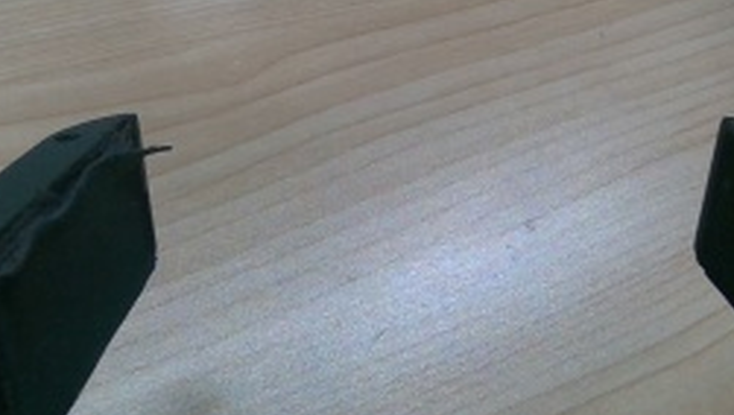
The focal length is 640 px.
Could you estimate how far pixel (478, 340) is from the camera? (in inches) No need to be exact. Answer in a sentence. Pixel (478, 340) sits 6 inches from the camera.
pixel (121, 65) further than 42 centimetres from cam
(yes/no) No
